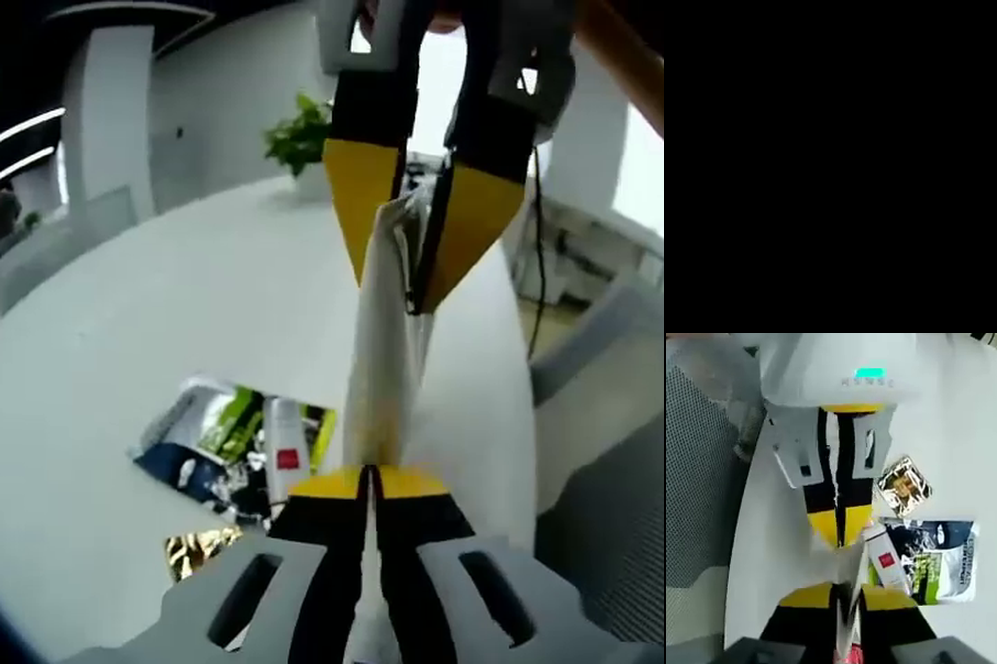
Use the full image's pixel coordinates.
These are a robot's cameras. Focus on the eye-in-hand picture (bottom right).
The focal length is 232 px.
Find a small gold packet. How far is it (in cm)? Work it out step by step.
Position in the image: (902, 484)
Edge pixels: (888, 467), (917, 506)
Span in the image = √((917 - 888)² + (506 - 467)²) = 49 px
True span ≈ 6.3 cm
Depth = focal length · true span / span in the image = 232 · 6.3 / 49 = 29.8 cm
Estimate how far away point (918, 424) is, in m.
0.320
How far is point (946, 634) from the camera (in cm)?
25.0
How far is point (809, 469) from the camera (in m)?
0.151
